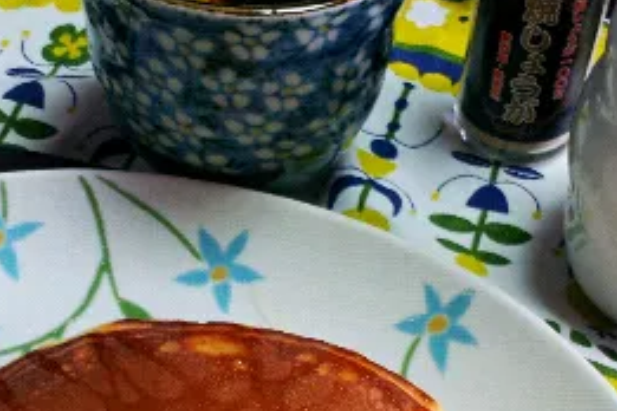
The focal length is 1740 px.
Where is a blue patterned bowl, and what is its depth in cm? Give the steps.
Position in the image: (239, 55)
Opposite edges: (93, 60), (386, 50)
Apparent span = sqrt((386 - 93)**2 + (60 - 50)**2) = 293 px
Physical span ~ 7.0 cm
Depth = focal length * physical span / apparent span = 1740 * 7.0 / 293 = 41.6 cm
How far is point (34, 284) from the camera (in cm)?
40.3
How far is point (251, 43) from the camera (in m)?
0.399
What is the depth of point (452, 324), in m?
0.397
